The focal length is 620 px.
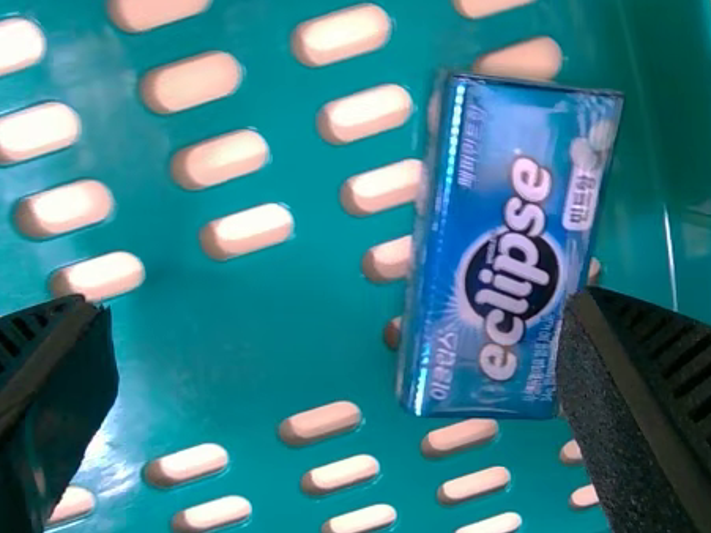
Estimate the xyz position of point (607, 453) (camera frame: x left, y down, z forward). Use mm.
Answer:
(-39, 29, 94)

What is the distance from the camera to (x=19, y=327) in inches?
4.15

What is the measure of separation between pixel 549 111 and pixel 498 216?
0.025 m

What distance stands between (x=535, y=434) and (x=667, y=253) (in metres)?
0.063

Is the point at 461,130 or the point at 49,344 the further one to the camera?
the point at 461,130

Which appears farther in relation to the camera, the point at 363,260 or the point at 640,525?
the point at 363,260

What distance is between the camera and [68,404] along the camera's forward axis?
0.326ft

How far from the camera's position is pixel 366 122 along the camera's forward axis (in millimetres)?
146

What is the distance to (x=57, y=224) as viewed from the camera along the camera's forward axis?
0.148m

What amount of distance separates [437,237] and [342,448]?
7.2 cm

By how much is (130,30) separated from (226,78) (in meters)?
0.023

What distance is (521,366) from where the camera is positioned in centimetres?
14.7

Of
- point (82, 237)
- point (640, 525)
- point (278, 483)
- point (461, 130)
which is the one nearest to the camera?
point (640, 525)

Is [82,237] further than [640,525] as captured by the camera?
Yes

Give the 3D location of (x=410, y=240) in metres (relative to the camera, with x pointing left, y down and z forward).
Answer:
(-0.014, -0.007, 0.156)

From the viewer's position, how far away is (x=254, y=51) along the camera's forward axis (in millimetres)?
139

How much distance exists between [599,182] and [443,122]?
1.47 inches

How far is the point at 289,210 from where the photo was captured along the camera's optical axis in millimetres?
151

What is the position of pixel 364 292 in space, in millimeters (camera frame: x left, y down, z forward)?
(-3, 7, 159)

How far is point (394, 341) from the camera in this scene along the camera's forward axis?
0.164 m

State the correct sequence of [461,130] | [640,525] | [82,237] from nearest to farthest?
[640,525], [461,130], [82,237]

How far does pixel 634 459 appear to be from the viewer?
0.268 feet

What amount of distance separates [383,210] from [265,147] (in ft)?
0.107
